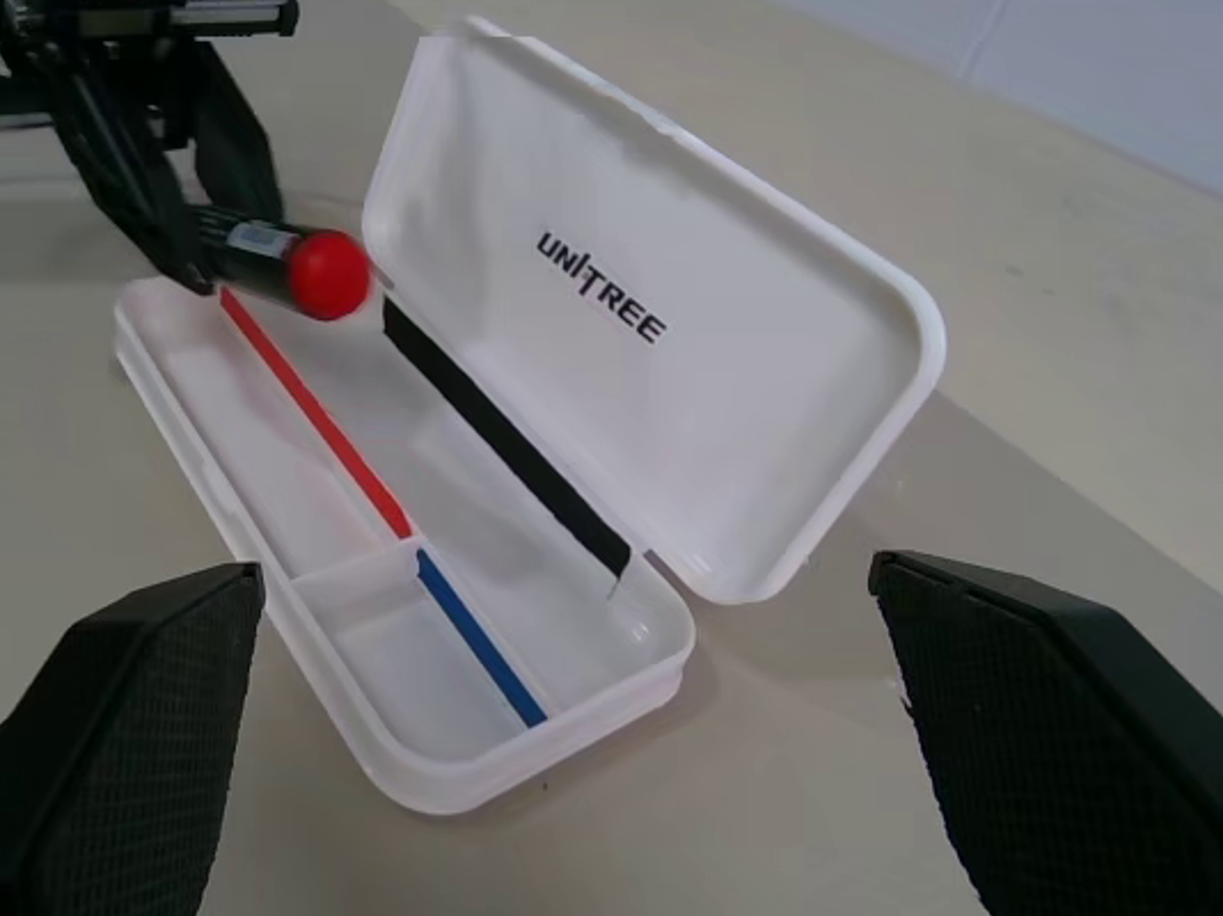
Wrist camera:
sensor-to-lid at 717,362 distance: 23.6 centimeters.
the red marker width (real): 2.0 centimeters.
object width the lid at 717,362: 9.5 centimeters.
